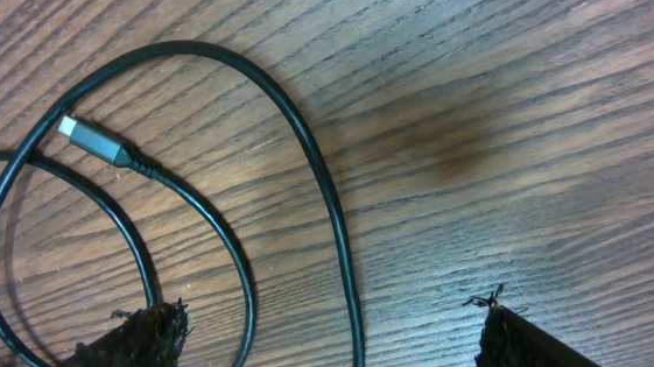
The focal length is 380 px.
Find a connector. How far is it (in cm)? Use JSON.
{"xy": [100, 142], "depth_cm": 15.1}
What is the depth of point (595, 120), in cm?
12.4
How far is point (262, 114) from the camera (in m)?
0.143
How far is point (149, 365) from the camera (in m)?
0.077
